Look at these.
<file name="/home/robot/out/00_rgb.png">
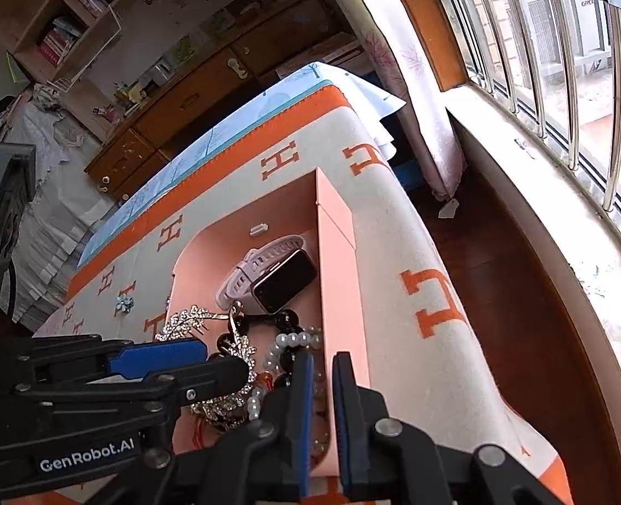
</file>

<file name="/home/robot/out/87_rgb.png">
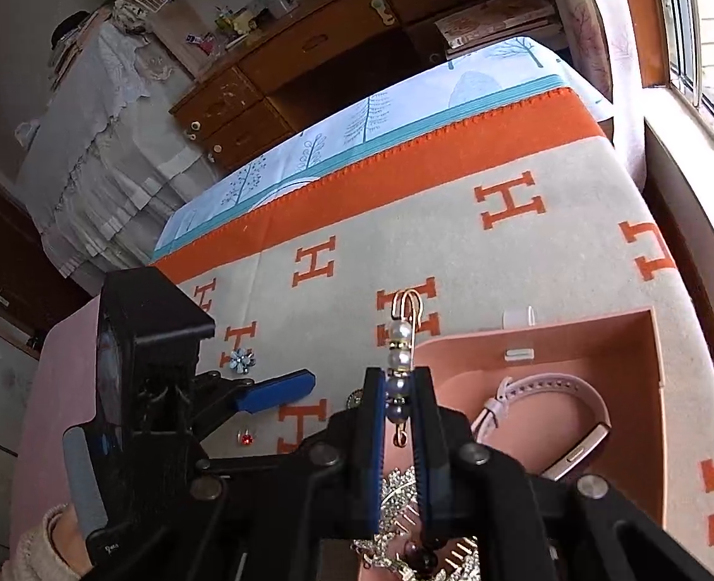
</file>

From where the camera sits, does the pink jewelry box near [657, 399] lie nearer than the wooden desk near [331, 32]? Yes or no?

yes

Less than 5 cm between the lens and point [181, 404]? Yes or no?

no

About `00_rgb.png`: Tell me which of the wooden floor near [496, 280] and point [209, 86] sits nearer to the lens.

the wooden floor near [496, 280]

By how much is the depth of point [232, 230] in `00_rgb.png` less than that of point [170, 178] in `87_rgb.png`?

104.6 cm

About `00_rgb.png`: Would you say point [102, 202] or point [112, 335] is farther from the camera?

point [102, 202]

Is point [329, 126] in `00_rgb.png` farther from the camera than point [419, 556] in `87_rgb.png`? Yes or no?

yes

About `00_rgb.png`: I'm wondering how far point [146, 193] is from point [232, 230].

43.7 cm

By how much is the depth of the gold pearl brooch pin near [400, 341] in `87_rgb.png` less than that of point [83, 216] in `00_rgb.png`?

115.5 cm

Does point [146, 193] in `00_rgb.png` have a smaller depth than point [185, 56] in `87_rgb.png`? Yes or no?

yes

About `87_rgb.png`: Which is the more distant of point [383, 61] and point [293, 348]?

point [383, 61]

